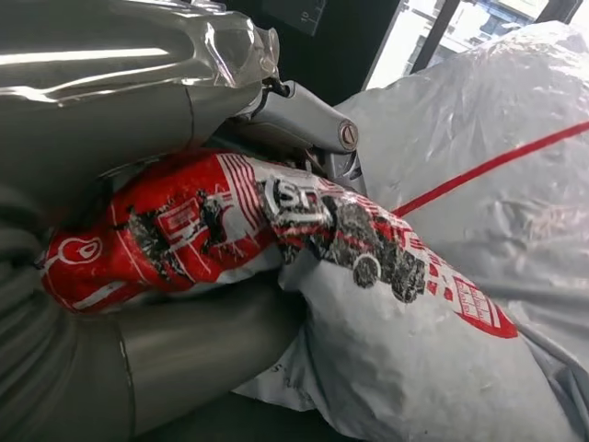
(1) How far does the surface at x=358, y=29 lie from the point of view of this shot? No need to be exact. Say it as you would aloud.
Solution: Thirty-one centimetres
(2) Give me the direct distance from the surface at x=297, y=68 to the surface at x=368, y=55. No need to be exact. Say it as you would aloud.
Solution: Six centimetres
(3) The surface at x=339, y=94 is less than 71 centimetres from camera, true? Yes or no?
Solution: Yes
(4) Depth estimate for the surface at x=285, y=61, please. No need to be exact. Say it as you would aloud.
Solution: Thirty-four centimetres
